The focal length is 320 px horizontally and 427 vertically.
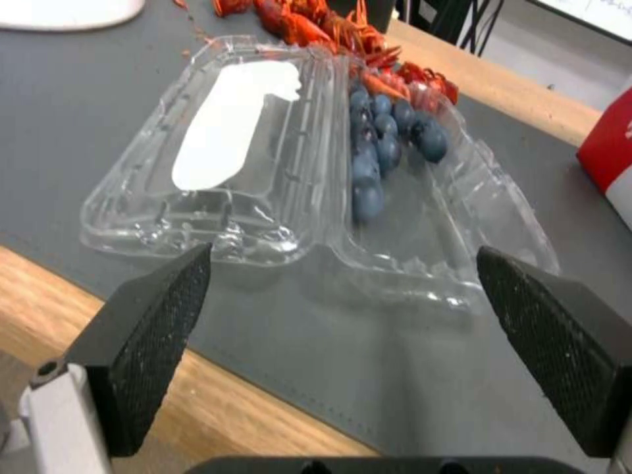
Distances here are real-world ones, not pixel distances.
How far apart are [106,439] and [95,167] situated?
127mm

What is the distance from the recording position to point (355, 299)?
0.153 m

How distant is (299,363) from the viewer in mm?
127

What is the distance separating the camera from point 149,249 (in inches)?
5.49

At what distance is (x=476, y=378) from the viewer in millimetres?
144

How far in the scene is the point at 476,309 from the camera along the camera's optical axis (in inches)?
6.77

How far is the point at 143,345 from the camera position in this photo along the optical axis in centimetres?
7.5

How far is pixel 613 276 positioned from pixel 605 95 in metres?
2.831

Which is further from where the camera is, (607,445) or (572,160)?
(572,160)

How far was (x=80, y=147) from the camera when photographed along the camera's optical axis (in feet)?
0.546

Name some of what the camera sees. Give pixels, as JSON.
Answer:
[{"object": "white sticker", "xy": [226, 122]}]

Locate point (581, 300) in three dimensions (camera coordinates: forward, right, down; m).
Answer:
(0.084, 0.070, 0.012)

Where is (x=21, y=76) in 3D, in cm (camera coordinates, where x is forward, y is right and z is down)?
(19.0, -17.6, -7.3)

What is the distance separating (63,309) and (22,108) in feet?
0.380

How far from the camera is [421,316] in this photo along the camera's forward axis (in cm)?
15.8

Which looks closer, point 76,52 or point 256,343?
point 256,343

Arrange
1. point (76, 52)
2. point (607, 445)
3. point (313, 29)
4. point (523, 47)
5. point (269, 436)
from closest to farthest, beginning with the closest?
point (607, 445) → point (269, 436) → point (76, 52) → point (313, 29) → point (523, 47)

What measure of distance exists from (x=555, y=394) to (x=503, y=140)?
1.045ft
